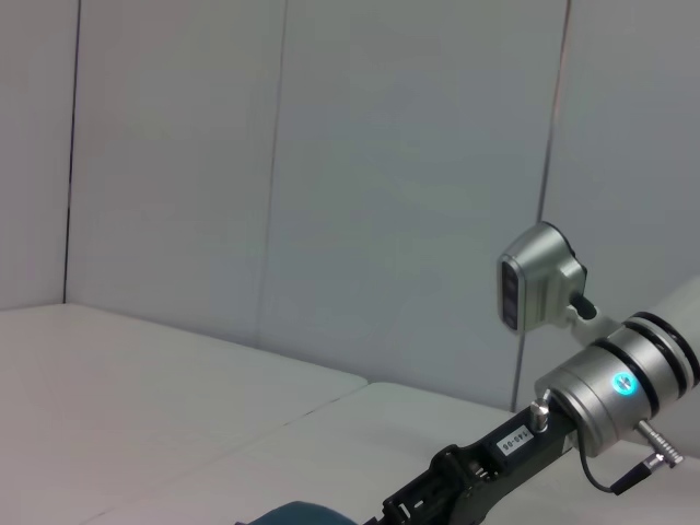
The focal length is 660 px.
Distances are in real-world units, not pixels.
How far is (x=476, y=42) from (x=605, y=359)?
49.8cm

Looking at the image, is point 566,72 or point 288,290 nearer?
point 566,72

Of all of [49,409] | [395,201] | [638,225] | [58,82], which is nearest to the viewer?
[49,409]

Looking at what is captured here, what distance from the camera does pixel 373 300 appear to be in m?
0.927

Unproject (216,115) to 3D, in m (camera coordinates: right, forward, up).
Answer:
(-0.193, 1.017, 0.231)

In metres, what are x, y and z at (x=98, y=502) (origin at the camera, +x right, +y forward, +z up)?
(-0.182, 0.502, -0.176)

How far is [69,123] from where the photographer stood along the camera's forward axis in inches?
44.47

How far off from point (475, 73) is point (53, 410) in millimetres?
619

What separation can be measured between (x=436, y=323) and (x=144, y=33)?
0.645 metres

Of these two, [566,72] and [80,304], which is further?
[80,304]

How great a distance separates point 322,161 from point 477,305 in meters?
0.297

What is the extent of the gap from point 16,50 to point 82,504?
78.9 centimetres

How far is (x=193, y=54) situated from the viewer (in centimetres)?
102.4

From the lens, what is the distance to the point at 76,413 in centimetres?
67.3

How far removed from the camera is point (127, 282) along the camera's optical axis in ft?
3.668

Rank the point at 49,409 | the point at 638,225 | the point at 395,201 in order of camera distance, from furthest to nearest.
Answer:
the point at 395,201 → the point at 638,225 → the point at 49,409

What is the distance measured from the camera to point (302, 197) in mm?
965

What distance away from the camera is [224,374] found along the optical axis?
2.812ft

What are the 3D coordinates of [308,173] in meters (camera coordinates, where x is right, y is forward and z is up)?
(-0.049, 0.956, 0.135)

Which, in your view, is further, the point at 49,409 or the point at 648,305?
the point at 648,305

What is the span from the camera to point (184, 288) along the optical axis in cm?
107.1

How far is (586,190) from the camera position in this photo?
2.599ft

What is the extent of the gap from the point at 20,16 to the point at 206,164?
0.354 meters
